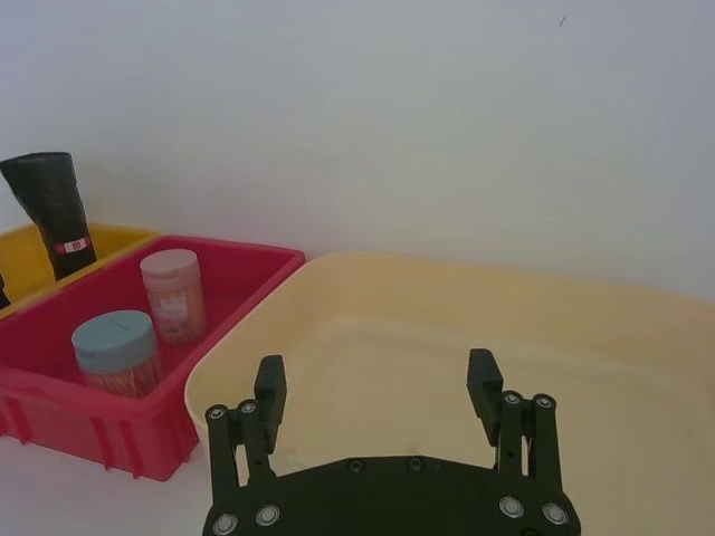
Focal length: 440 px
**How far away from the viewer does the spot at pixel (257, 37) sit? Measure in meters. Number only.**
0.387

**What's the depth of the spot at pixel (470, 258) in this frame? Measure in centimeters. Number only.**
41.5

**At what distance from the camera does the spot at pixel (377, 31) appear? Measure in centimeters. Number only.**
35.7

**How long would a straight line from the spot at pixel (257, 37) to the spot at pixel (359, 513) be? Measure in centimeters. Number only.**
39.8

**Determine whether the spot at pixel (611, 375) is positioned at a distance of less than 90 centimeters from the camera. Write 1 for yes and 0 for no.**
1

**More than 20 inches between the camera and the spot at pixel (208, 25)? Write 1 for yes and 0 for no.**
0

